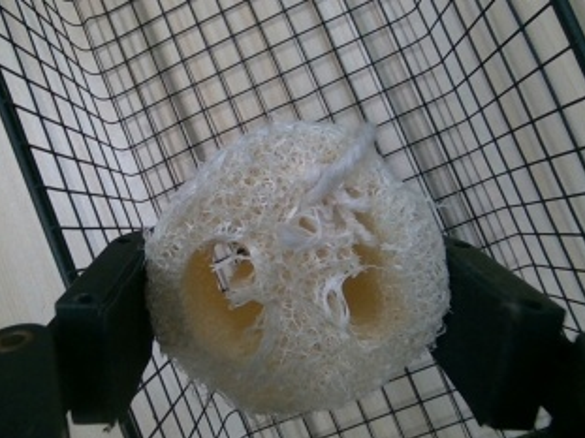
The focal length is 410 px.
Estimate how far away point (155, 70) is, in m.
0.19
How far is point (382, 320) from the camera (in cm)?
7.0
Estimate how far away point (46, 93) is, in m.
0.20
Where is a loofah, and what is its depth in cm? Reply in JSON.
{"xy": [298, 286], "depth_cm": 6.9}
